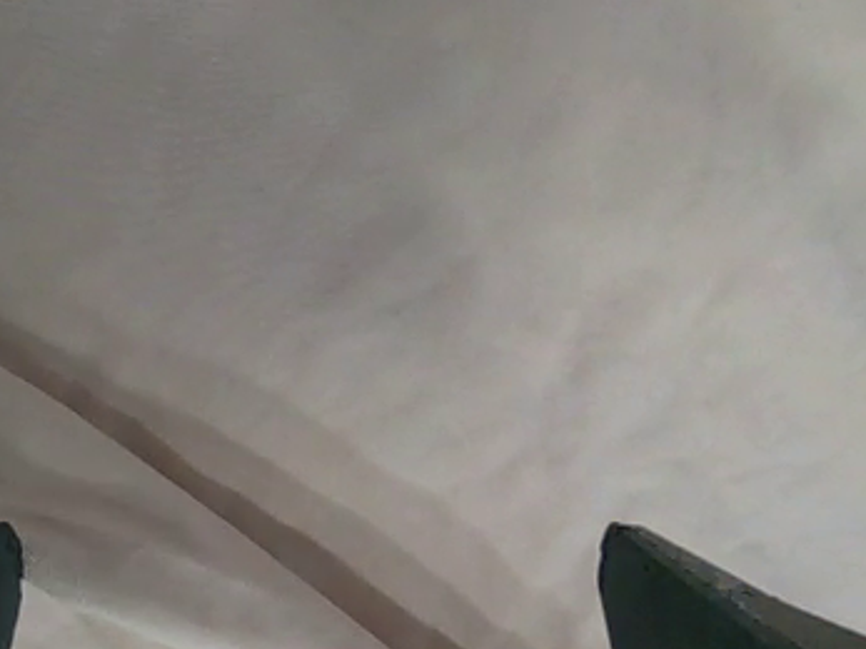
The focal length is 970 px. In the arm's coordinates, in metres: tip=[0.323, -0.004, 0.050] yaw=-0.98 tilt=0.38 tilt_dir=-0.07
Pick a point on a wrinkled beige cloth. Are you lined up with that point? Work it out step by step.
Wrinkled beige cloth: at (308, 218)
Where the gripper would land: (252, 406)
Offset right in the picture ≈ 0.011 m
Offset up in the picture ≈ 0.036 m
Picture right, in the arm's axes = (cos(yaw), sin(yaw)) = (cos(-0.98), sin(-0.98)) = (0.557, -0.830)
Picture up, in the arm's axes = (-sin(yaw), cos(yaw)) = (0.830, 0.557)
Move = offset right * picture right + offset up * picture up = 0.011 * (0.557, -0.830) + 0.036 * (0.830, 0.557) = (0.036, 0.011) m
New position = tip + move = (0.323, -0.004) + (0.036, 0.011) = (0.359, 0.007) m
Distance to move = sqrt(0.036^2 + 0.011^2) = 0.038 m
Lined up (within 0.02 m)? 0.038 >= 0.02, so no
